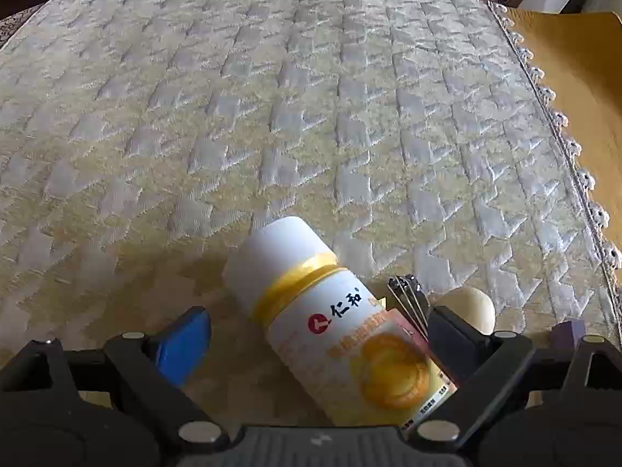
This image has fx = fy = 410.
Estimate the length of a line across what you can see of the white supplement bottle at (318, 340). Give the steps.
Physical size ~ 4.4 cm
Endpoints: (288, 367), (372, 294)
Size in pixels = sqrt((372 - 288)**2 + (367 - 294)**2) = 111 px
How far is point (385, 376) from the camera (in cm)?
13.2
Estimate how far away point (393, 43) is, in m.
0.331
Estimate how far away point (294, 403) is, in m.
0.164
